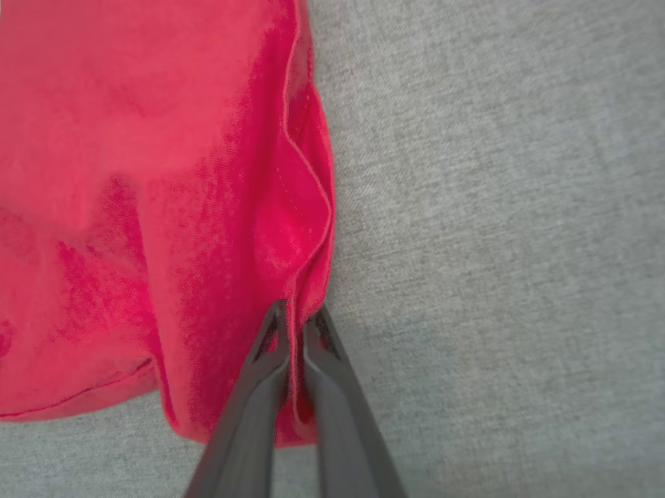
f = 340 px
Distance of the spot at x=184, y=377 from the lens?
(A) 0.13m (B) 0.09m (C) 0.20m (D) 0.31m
(B) 0.09m
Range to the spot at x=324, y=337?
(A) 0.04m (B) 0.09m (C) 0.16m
(B) 0.09m
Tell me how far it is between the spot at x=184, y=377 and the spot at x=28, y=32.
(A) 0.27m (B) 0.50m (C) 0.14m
(C) 0.14m
